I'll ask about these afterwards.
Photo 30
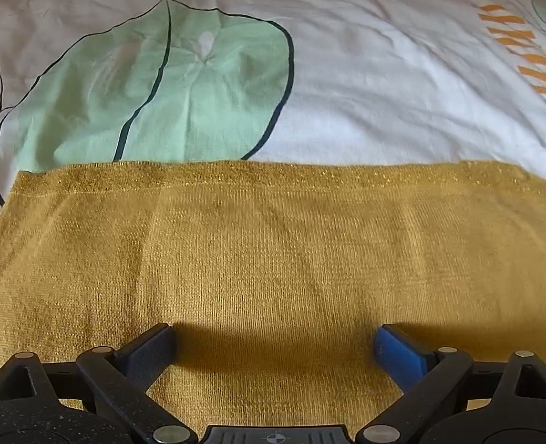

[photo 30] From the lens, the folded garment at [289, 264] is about 151 millimetres away.
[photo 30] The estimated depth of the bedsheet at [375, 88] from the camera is 233 millimetres.
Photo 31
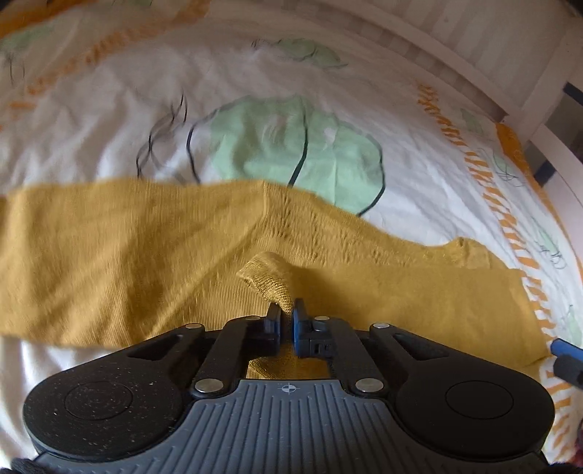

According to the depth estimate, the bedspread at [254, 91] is 371 millimetres from the camera.
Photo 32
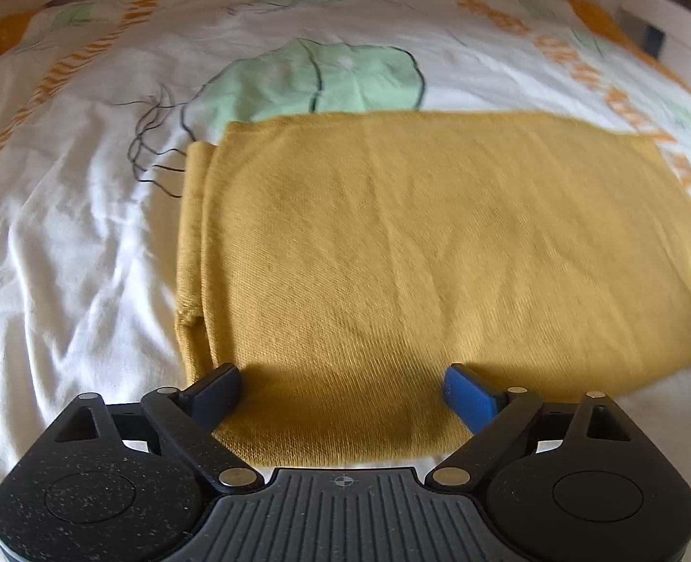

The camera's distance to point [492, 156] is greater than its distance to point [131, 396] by 81 millimetres.
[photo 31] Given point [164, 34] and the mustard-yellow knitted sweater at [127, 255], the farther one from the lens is point [164, 34].
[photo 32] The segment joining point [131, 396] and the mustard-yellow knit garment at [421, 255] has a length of 146 millimetres.
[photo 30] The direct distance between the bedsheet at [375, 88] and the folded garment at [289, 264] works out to 155 millimetres.
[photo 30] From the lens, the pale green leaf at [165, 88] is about 232 millimetres away.
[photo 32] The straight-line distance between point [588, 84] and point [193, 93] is 513 millimetres.
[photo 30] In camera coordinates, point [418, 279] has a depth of 149 millimetres.
